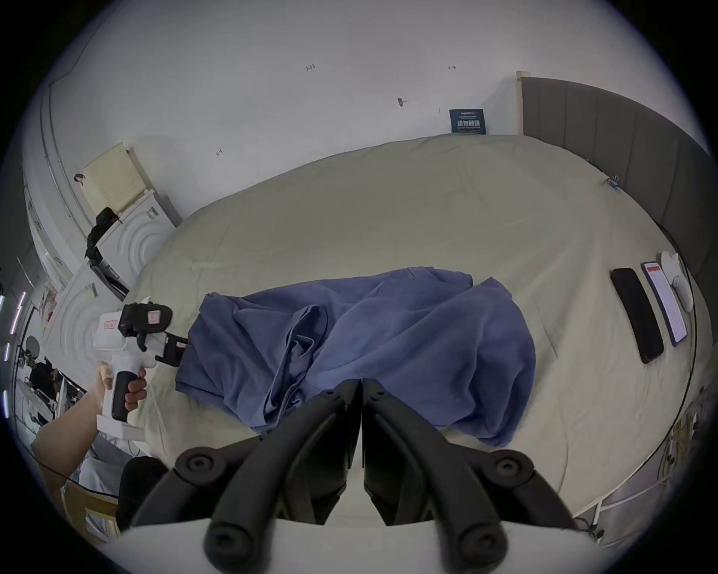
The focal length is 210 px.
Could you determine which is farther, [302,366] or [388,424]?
[302,366]

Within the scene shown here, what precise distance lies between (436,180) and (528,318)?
351mm

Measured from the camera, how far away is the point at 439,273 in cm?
22.8

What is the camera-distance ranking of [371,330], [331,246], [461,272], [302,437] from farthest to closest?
[331,246], [461,272], [371,330], [302,437]

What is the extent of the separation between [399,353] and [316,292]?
0.133 meters

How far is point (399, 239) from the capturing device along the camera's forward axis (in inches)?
12.16

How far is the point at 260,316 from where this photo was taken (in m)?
0.240

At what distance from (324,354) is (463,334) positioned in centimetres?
12.3

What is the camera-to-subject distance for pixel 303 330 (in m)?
0.226

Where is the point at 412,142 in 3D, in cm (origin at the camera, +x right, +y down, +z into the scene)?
(21.5, -58.3, 71.2)

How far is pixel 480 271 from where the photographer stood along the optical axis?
9.30 inches

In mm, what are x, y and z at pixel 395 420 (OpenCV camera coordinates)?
(13, 48, 66)

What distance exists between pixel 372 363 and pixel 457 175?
1.471 feet

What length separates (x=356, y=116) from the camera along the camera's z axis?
0.765 meters

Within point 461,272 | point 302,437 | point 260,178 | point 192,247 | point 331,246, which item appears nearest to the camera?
point 302,437

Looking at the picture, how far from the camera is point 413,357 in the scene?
15.6cm

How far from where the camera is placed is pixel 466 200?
1.101 feet

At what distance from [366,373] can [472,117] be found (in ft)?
3.770

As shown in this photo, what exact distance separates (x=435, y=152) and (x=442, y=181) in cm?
24.5

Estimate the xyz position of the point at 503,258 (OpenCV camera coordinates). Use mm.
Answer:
(190, -39, 238)

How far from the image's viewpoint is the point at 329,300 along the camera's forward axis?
0.247 metres

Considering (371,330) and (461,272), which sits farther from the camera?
(461,272)

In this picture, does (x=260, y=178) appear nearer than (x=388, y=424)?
No
